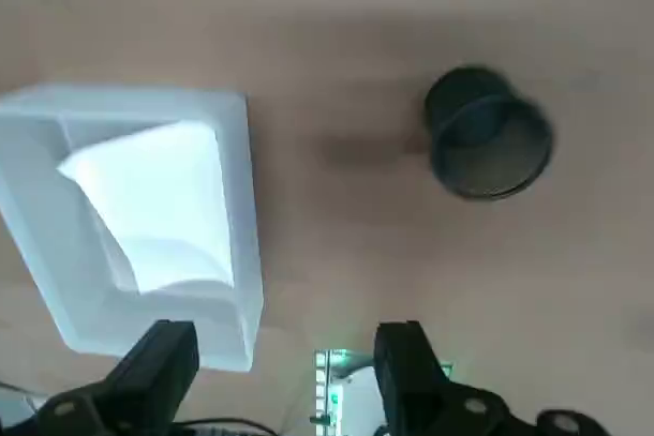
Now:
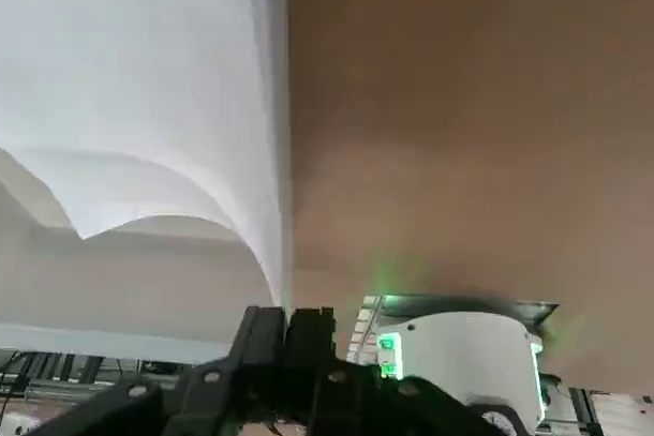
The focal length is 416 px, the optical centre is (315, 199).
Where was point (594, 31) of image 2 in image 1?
[381, 183]
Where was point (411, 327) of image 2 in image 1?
[349, 380]
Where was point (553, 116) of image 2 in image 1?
[383, 221]
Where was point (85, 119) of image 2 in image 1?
[161, 220]
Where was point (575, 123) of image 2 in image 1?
[395, 225]
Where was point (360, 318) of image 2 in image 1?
[318, 378]
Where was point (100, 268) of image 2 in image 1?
[148, 314]
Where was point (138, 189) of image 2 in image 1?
[179, 261]
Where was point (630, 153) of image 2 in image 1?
[431, 242]
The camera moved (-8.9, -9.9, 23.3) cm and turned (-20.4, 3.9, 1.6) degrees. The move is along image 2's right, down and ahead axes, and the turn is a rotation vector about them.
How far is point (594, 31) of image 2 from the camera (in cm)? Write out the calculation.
Same point in image 1: (381, 183)
Lens distortion: small
Without the rotation = (381, 183) rotated by (20.4, -3.9, -1.6) degrees = (353, 25)
Parallax in x = 353 − 594 = -241 px
Pixels from centre = 353 − 315 = 38 px
Depth = (focal length × move right − pixels from centre × move ahead) / parallax = (416 × (-8.9) − 38 × 23.3) / (-241) = (-3702.4 − 885.4) / (-241) = -4587.8 / (-241) = 19.0 cm
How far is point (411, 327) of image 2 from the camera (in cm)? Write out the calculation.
Same point in image 1: (349, 380)
Lens distortion: small
Without the rotation = (349, 380) rotated by (20.4, -3.9, -1.6) degrees = (321, 221)
Parallax in y = 221 − 327 = -106 px
Pixels from centre = 221 − 199 = 22 px
Depth = (focal length × move down − pixels from centre × move ahead) / parallax = (416 × (-9.9) − 22 × 23.3) / (-106) = (-4118.4 − 512.6) / (-106) = -4631 / (-106) = 43.7 cm
